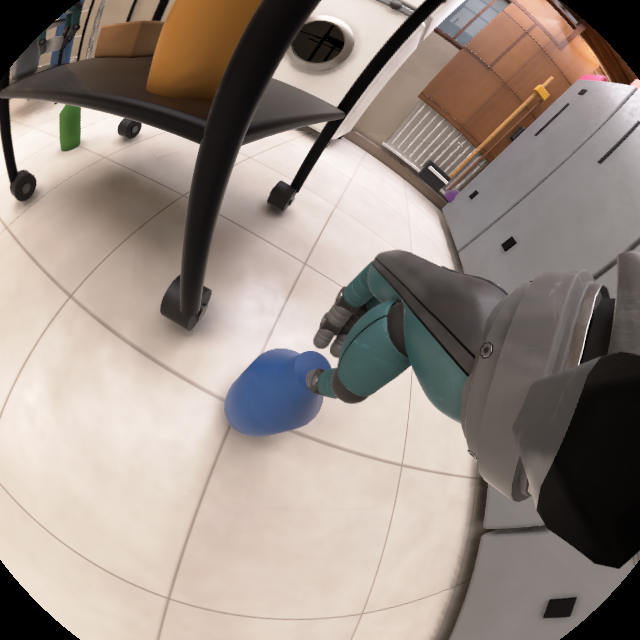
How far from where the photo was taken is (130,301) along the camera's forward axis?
0.372m

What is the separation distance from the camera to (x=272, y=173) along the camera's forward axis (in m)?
0.823

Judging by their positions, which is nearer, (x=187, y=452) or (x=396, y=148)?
(x=187, y=452)

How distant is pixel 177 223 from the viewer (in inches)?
19.93

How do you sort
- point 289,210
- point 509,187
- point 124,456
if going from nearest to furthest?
point 124,456 < point 289,210 < point 509,187

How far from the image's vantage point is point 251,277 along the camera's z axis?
546mm

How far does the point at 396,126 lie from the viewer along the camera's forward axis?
1590 millimetres

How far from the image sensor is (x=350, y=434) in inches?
18.84

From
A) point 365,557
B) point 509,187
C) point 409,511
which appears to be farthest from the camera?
point 509,187

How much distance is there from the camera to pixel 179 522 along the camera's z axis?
24.3cm

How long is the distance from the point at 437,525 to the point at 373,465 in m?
0.329

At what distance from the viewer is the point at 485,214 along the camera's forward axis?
1.128 m

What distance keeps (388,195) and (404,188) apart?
50.8 centimetres

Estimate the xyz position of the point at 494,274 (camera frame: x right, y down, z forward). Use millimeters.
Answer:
(821, -214, 914)

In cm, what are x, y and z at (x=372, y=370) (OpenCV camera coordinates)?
(2.1, 2.1, 9.5)

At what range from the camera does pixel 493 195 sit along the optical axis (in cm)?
110.4

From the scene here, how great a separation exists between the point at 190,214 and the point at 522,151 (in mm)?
1926

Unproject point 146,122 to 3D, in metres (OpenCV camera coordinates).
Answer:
(-0.155, -0.176, 0.122)

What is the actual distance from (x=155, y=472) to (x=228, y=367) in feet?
0.785

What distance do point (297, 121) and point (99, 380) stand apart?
0.502 m

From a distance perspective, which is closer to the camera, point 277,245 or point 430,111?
point 277,245

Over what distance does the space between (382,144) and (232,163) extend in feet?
6.744

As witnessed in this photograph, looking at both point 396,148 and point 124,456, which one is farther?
point 396,148
